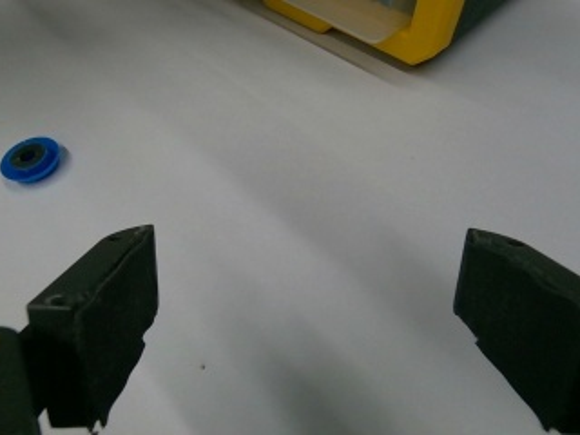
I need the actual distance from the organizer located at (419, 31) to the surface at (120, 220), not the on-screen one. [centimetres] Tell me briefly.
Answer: The organizer located at (419, 31) and the surface at (120, 220) are 17.8 centimetres apart.
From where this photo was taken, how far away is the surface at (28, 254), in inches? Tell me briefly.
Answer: Relative to the camera, the surface at (28, 254) sits at a depth of 6.6 inches.
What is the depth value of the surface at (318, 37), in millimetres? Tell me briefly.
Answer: The camera is separated from the surface at (318, 37) by 251 millimetres.
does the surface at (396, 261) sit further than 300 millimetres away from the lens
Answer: No.
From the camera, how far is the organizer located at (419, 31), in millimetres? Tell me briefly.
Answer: From the lens, the organizer located at (419, 31) is about 208 millimetres away.
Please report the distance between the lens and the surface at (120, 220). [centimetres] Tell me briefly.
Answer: The estimated depth of the surface at (120, 220) from the camera is 17.8 centimetres.
